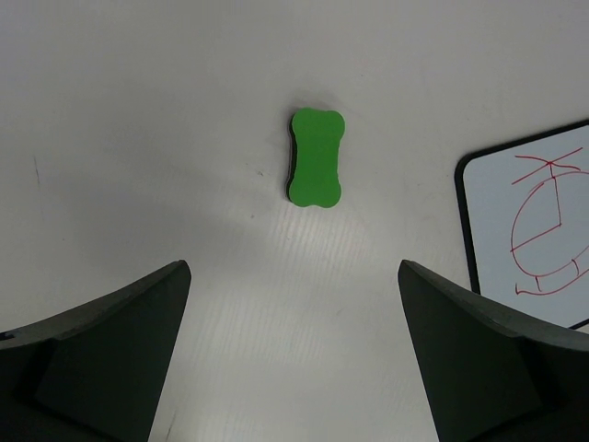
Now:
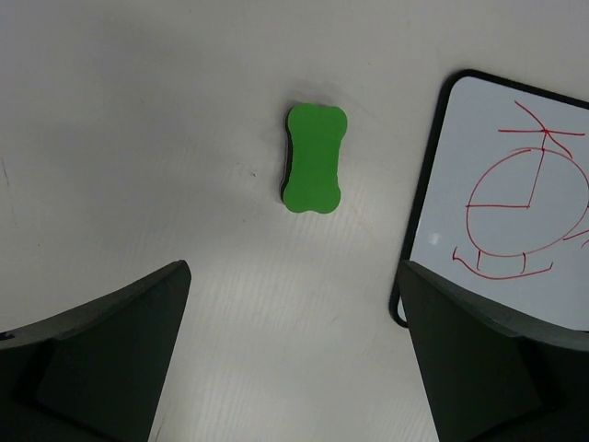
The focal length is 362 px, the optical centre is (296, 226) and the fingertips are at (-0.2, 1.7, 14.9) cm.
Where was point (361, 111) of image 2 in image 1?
[357, 118]
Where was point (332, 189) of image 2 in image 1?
[333, 185]
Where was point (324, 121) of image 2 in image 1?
[323, 122]
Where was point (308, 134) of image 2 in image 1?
[311, 135]
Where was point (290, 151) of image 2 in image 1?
[294, 150]
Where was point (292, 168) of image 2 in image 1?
[296, 165]
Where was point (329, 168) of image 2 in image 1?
[329, 165]
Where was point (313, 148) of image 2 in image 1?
[315, 148]
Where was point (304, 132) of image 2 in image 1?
[306, 132]
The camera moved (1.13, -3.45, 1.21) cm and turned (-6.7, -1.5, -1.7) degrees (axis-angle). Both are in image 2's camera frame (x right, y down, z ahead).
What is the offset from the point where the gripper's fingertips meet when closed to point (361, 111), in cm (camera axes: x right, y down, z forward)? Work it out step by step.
Same point in image 1: (357, 118)
Lens distortion: small
Without the rotation = (357, 118) rotated by (6.7, 1.5, 1.7) degrees = (374, 71)
Shift in y = 71 − 111 = -40 px
Pixels from centre = 71 − 226 = -155 px
Depth = (focal length × move down − pixels from centre × move ahead) / shift = (362 × (-3.45) − (-155) × 1.21) / (-40) = (-1248.9 − (-187.55)) / (-40) = -1061.35 / (-40) = 26.5 cm
Right of the camera = (x − centre x) × depth / focal length = (361 − 296) × 26.5 / 362 = 4.8 cm
Down from the camera = (y − centre y) × depth / focal length = (111 − 226) × 26.5 / 362 = -8.4 cm
Offset = (right, down, depth) − fingertips = (4.8, -8.4, 26.5) − (-0.2, 1.7, 14.9) = (5.0, -10.1, 11.6) cm
Between the fingers? no
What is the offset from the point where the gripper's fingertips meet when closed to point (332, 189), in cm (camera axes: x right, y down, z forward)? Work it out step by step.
Same point in image 1: (333, 185)
Lens distortion: small
Without the rotation = (333, 185) rotated by (6.7, 1.5, 1.7) degrees = (345, 142)
Shift in y = 142 − 189 = -47 px
Pixels from centre = 142 − 226 = -84 px
Depth = (focal length × move down − pixels from centre × move ahead) / shift = (362 × (-3.45) − (-84) × 1.21) / (-47) = (-1248.9 − (-101.64)) / (-47) = -1147.26 / (-47) = 24.4 cm
Right of the camera = (x − centre x) × depth / focal length = (332 − 296) × 24.4 / 362 = 2.4 cm
Down from the camera = (y − centre y) × depth / focal length = (189 − 226) × 24.4 / 362 = -2.5 cm
Offset = (right, down, depth) − fingertips = (2.4, -2.5, 24.4) − (-0.2, 1.7, 14.9) = (2.6, -4.2, 9.5) cm
Between the fingers? no
